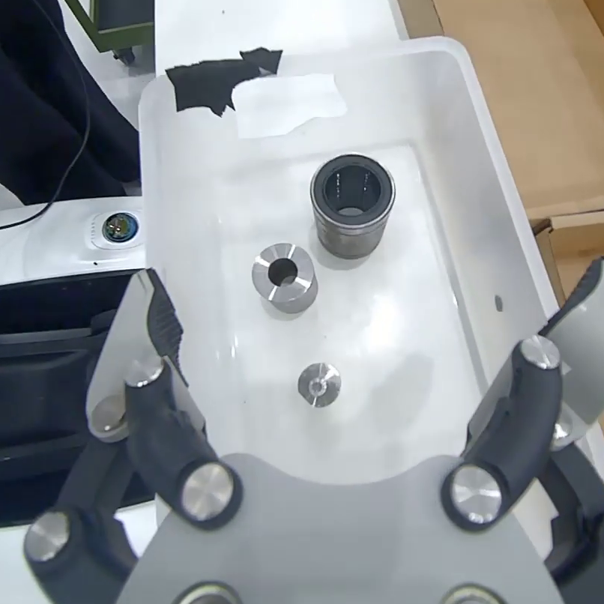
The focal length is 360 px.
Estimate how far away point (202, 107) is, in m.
0.224
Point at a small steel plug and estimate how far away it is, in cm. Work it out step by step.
Pixel: (319, 383)
Opposite edges: (304, 398), (336, 370)
Apparent size = sqrt((336 - 304)**2 + (398 - 370)**2) = 43 px
Actual size ~ 2.8 cm
Depth = focal length * actual size / apparent size = 360 * 2.8 / 43 = 23.4 cm
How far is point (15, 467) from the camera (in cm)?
48.1
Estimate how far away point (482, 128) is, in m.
0.198
